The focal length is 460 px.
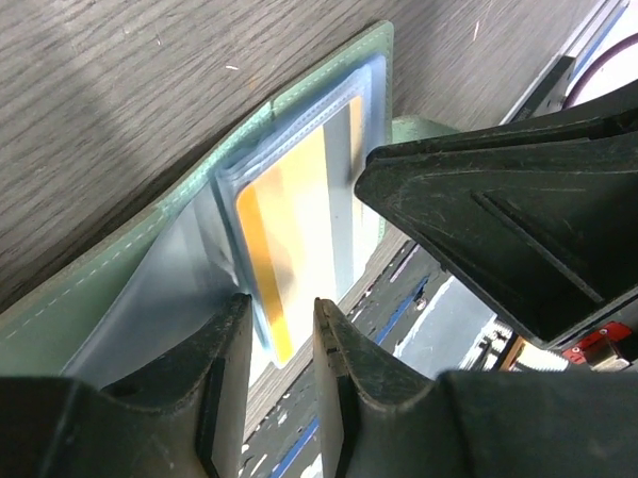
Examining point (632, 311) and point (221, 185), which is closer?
point (221, 185)

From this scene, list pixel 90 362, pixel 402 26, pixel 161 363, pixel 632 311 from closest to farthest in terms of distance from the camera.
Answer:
pixel 161 363 < pixel 90 362 < pixel 632 311 < pixel 402 26

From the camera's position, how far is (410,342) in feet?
1.210

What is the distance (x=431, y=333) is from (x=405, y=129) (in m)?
0.272

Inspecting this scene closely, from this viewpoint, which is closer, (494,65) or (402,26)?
(402,26)

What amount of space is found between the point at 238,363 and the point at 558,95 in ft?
1.247

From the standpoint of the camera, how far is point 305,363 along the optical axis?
22.3 cm

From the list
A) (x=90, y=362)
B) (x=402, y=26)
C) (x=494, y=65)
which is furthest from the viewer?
(x=494, y=65)

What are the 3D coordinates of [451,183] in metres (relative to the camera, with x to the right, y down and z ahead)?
(0.039, -0.017, 0.141)

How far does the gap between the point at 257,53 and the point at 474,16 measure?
13.7 cm

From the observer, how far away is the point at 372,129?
16.8cm

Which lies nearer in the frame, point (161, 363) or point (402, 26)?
point (161, 363)

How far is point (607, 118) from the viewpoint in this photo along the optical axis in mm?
143

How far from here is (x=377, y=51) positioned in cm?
15.4

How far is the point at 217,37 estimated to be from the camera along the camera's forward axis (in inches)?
4.00

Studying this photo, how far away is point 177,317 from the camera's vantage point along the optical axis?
12.5 centimetres

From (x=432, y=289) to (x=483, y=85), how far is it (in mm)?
151

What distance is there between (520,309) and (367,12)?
4.17 inches

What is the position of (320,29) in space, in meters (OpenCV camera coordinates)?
(0.000, -0.058, 0.129)

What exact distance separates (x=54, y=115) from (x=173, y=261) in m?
0.047

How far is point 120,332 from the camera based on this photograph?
4.34 inches

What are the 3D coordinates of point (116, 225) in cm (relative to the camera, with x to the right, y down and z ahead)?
(-4.5, -0.3, 10.0)

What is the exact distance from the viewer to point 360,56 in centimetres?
14.8
